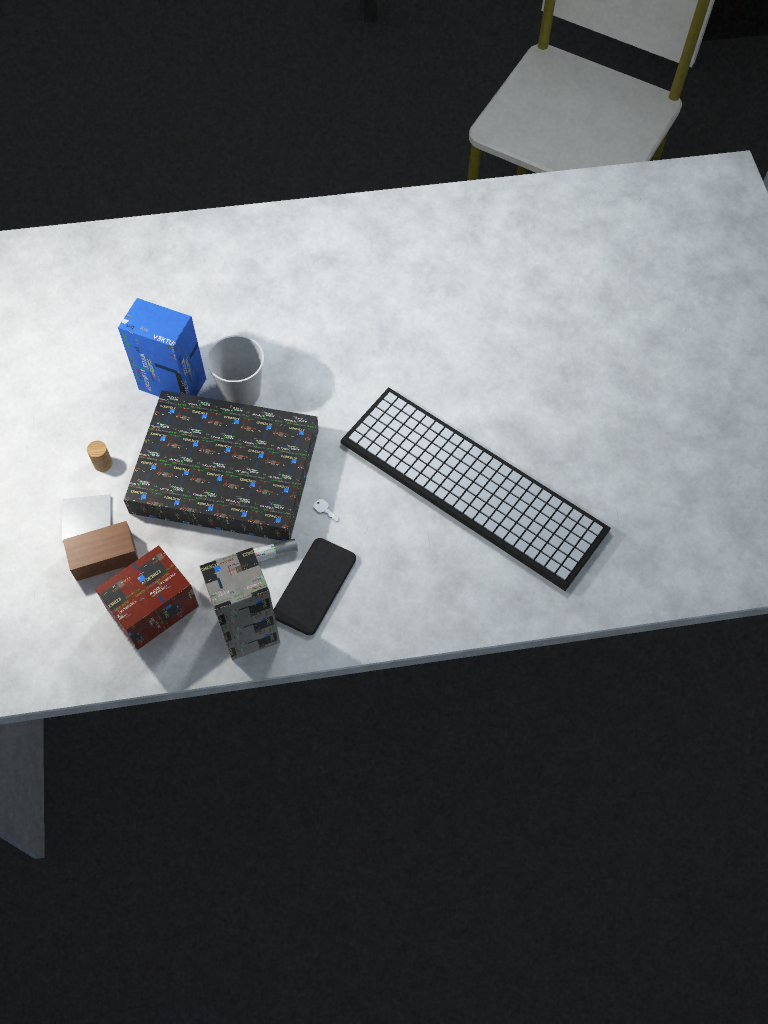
**What distance is there between the tile located at (85, 514) and the cup located at (235, 366), in meters? Reply in plain English.**
About 0.35 m, straight-line.

**is the camera less than 4 m away from the tile located at (85, 514)**
yes

**Which object has the greater depth, the cup located at (235, 366) or the box located at (241, 602)? Reply in plain English.**
The cup is more distant.

**What distance separates pixel (165, 363) from the camera, in meters? Reply in plain English.**
It's roughly 1.67 m from the lens.

**Is it pixel (760, 345) or pixel (293, 785) that's closer to the camera? Reply in plain English.**
Pixel (760, 345), it seems.

**Range to pixel (161, 644), in meters? Reply in plain English.**
About 1.58 m from the camera.

